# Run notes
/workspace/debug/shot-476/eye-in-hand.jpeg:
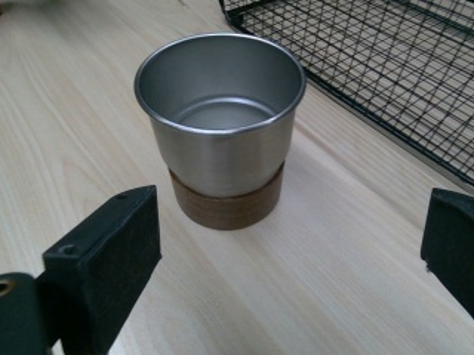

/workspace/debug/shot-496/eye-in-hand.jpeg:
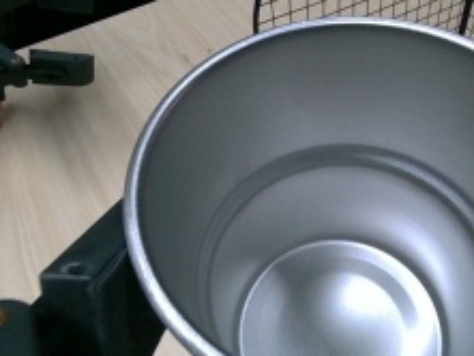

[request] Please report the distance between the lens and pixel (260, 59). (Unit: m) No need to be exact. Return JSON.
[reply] {"result_m": 0.09}
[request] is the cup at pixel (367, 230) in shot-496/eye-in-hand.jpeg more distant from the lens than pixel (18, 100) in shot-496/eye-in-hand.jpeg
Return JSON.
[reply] {"result": false}
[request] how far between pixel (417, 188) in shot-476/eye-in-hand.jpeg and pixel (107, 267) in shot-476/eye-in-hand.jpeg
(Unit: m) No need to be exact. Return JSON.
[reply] {"result_m": 0.21}
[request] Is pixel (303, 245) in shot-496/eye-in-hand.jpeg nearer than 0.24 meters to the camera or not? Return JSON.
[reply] {"result": true}
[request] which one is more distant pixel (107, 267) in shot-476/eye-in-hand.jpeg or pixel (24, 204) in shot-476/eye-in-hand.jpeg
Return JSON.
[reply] {"result": "pixel (24, 204) in shot-476/eye-in-hand.jpeg"}
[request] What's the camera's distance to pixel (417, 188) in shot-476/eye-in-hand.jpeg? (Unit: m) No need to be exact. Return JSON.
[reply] {"result_m": 0.21}
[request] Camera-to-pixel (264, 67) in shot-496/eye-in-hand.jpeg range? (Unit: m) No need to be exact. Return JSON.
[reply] {"result_m": 0.09}
